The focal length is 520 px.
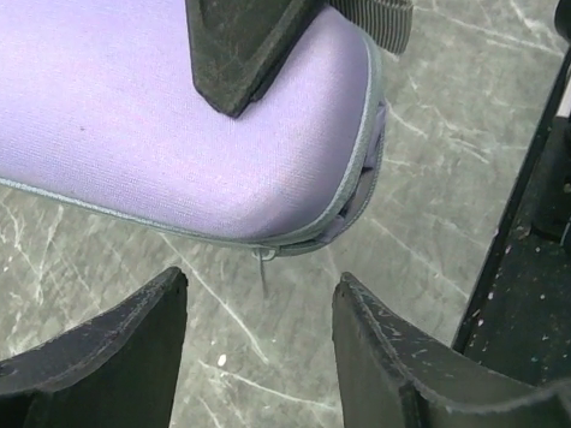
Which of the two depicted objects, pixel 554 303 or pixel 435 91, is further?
pixel 435 91

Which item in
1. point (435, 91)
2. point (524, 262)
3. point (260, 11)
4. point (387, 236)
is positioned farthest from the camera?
point (435, 91)

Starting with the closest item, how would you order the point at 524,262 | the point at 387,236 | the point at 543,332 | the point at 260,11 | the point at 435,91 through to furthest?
the point at 260,11, the point at 543,332, the point at 524,262, the point at 387,236, the point at 435,91

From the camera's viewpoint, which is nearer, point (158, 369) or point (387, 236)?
point (158, 369)

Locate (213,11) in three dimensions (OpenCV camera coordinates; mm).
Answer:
(-17, -47, 120)

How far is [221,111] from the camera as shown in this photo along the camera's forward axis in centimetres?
12.4

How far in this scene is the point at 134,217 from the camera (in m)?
0.140

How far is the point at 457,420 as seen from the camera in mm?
50

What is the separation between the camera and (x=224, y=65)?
121 mm

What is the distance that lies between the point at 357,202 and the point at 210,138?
0.144 feet

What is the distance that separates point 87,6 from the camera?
140 mm

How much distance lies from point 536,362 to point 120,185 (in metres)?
0.279

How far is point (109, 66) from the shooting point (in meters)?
0.134

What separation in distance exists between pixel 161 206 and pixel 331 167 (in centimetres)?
4.4

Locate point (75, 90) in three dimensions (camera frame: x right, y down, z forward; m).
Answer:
(-0.055, -0.032, 0.135)

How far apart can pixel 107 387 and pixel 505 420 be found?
65 millimetres

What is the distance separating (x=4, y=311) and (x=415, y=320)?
12.83 inches

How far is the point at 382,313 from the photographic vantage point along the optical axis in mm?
109

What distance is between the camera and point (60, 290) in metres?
0.421

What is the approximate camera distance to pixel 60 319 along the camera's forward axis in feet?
1.324

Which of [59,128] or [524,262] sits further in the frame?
[524,262]

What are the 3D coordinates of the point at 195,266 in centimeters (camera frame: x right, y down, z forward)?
(-7.1, 4.1, 40.6)

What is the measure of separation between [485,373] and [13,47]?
141 millimetres
